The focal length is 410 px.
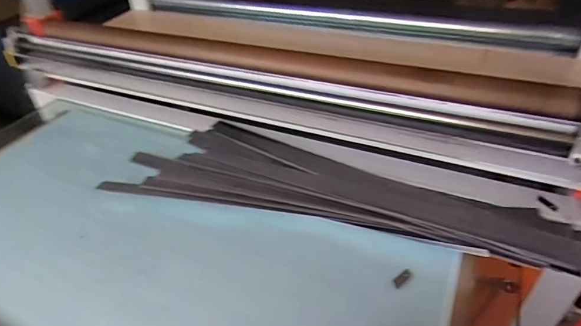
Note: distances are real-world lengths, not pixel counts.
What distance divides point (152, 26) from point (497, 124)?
1.557 metres

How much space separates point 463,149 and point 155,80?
2.573 ft

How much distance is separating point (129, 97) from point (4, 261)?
613mm

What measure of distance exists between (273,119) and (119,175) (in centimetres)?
41.0

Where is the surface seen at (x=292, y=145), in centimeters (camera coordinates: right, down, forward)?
(0.4, -4.6, 105.3)

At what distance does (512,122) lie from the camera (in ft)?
2.676

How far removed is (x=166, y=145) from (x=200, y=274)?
43.6cm

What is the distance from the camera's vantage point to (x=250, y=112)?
1.005 meters

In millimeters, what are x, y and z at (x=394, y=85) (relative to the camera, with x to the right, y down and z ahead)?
(224, -167, 904)

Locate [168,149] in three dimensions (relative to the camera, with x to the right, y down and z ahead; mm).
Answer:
(-321, -35, 1052)

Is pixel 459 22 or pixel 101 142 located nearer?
pixel 101 142

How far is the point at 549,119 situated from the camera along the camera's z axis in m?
0.808

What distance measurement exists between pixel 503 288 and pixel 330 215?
0.508 metres

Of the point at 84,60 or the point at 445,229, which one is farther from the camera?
the point at 84,60

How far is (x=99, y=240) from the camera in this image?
0.799 meters

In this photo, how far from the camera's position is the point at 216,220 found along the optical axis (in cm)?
82.8

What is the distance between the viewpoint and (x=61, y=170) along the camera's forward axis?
100.4cm

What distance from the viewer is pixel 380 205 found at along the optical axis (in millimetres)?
833

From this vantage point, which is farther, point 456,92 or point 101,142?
point 101,142

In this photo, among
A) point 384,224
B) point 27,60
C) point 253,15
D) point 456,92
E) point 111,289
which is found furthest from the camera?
point 253,15

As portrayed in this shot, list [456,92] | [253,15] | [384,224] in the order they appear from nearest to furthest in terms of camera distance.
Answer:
1. [384,224]
2. [456,92]
3. [253,15]

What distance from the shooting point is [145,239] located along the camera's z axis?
792mm

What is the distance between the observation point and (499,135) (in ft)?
2.681
